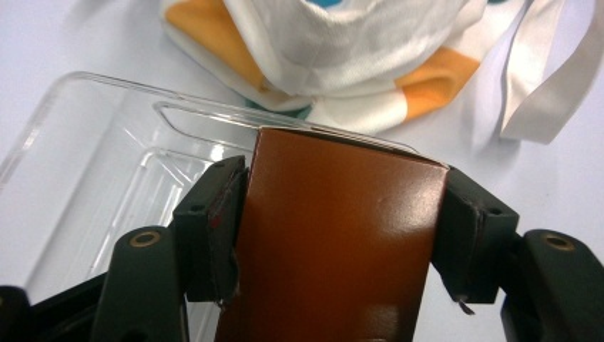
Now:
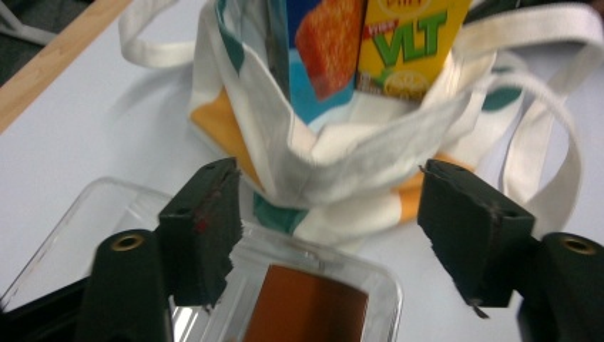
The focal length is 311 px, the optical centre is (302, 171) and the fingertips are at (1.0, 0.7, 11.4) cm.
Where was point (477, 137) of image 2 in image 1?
[483, 29]
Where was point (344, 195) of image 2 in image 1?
[354, 80]
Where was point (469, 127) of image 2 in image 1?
[477, 14]
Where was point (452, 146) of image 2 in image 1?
[458, 37]
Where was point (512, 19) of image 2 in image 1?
out of view
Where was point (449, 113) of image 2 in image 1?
out of view
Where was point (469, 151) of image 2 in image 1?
[475, 44]
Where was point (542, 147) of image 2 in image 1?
[547, 39]
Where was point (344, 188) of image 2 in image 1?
[355, 71]
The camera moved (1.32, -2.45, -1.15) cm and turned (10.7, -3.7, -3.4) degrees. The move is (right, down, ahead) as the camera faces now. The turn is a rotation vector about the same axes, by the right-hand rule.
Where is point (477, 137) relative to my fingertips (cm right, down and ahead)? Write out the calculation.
Same point in image 1: (483, 29)
Lens distortion: small
Without the rotation = (483, 29) rotated by (-10.7, 3.7, 3.4) degrees = (505, 101)
Disparity in y = 101 - 137 = -36 px
Pixels from centre = 101 - 171 = -70 px
Depth = (focal length * move down - pixels from centre * move ahead) / disparity = (311 * (-2.45) - (-70) * (-1.15)) / (-36) = (-761.95 - 80.5) / (-36) = -842.45 / (-36) = 23.4 cm
Right of the camera ~ 13.4 cm
Down from the camera ~ -2.6 cm
Offset = (right, down, depth) - fingertips = (13.4, -2.6, 23.4) - (1.0, 0.7, 11.4) = (12.4, -3.3, 12.0) cm
Would the fingertips close on that exact spot? no
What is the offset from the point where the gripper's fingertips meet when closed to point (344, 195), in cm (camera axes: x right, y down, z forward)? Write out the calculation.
Same point in image 1: (354, 80)
Lens distortion: small
Without the rotation = (354, 80) rotated by (-10.7, 3.7, 3.4) degrees = (376, 143)
Disparity in y = 143 - 195 = -52 px
Pixels from centre = 143 - 171 = -28 px
Depth = (focal length * move down - pixels from centre * move ahead) / disparity = (311 * (-2.45) - (-28) * (-1.15)) / (-52) = (-761.95 - 32.2) / (-52) = -794.15 / (-52) = 15.3 cm
Right of the camera = (x - centre x) * depth / focal length = (344 - 302) * 15.3 / 311 = 2.1 cm
Down from the camera = (y - centre y) * depth / focal length = (195 - 171) * 15.3 / 311 = 1.2 cm
Offset = (right, down, depth) - fingertips = (2.1, 1.2, 15.3) - (1.0, 0.7, 11.4) = (1.1, 0.5, 3.9) cm
Would the fingertips close on that exact spot? no
